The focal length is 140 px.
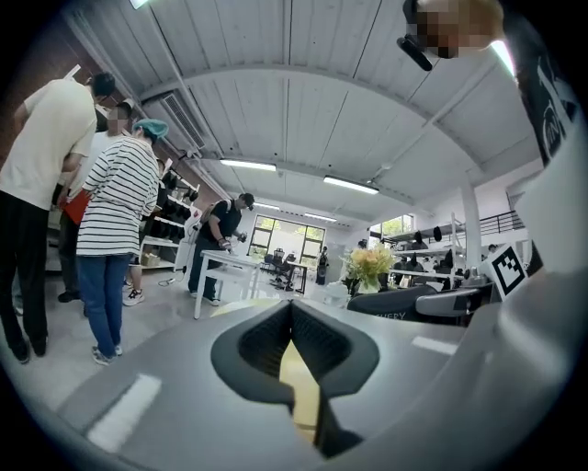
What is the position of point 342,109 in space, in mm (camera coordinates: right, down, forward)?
(713, -1750, 1509)

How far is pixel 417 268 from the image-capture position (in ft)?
7.16

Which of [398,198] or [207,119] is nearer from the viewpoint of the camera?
[207,119]

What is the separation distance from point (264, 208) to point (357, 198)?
3.46 metres

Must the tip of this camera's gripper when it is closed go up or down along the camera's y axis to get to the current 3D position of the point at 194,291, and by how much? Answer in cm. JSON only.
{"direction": "down", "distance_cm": 88.2}

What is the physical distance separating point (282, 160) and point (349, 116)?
1.77 metres

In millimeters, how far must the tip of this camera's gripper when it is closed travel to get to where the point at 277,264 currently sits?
5320

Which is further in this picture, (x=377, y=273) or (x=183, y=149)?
(x=183, y=149)

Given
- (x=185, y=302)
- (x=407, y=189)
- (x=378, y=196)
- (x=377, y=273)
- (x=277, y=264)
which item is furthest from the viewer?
(x=277, y=264)

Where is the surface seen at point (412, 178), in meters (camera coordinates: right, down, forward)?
(2.643, -1.221, 2.360)

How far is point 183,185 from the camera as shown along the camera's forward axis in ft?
7.77

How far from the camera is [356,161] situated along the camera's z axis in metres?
2.48

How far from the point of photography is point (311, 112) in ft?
5.50

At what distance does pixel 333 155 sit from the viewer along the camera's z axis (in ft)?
8.21

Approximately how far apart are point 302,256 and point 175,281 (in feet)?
13.77

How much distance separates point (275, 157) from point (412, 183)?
325.8 cm

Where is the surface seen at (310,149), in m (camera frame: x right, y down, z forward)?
(0.378, -1.662, 2.480)

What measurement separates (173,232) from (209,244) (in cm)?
143.7

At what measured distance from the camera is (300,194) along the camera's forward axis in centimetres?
460.6

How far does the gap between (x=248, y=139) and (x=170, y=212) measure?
2.15m

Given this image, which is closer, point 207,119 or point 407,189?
point 207,119

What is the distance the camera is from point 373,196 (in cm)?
355.0

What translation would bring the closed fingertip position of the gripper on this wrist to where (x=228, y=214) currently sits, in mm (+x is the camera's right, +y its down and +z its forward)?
(-892, -313, 1708)

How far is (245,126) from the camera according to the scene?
211.2cm

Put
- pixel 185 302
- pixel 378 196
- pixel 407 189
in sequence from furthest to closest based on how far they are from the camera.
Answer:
1. pixel 378 196
2. pixel 407 189
3. pixel 185 302

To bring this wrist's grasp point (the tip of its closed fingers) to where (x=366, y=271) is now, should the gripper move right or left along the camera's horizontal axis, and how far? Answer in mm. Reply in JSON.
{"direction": "right", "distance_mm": 213}

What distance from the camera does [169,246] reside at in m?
2.58
